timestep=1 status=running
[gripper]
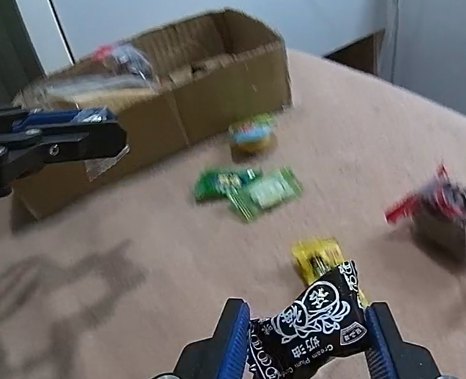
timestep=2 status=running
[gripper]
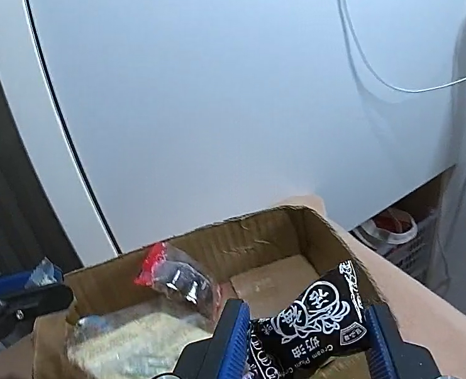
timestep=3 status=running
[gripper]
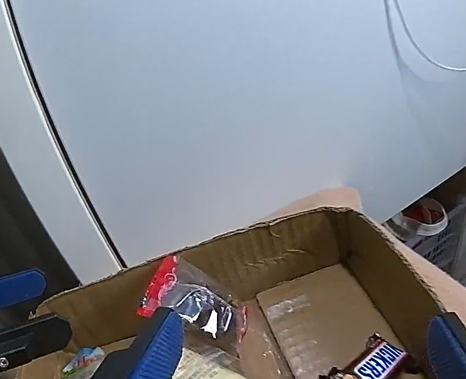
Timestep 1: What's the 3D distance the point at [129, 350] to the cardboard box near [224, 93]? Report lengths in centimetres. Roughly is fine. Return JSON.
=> {"estimate_cm": 20}
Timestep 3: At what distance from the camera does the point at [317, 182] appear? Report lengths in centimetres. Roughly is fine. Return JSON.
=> {"estimate_cm": 41}
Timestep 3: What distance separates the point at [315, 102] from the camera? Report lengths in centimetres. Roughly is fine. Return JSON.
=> {"estimate_cm": 36}
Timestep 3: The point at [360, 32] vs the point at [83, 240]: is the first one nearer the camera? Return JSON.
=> {"estimate": false}
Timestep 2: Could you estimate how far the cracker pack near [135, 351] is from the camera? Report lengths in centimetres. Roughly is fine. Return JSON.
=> {"estimate_cm": 24}
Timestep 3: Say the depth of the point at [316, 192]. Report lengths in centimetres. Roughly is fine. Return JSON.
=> {"estimate_cm": 42}
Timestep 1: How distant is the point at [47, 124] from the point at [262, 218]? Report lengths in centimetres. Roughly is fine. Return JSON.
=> {"estimate_cm": 14}
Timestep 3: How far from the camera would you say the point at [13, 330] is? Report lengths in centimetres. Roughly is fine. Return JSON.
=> {"estimate_cm": 15}
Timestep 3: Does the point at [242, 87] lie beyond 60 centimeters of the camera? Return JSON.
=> {"estimate": false}
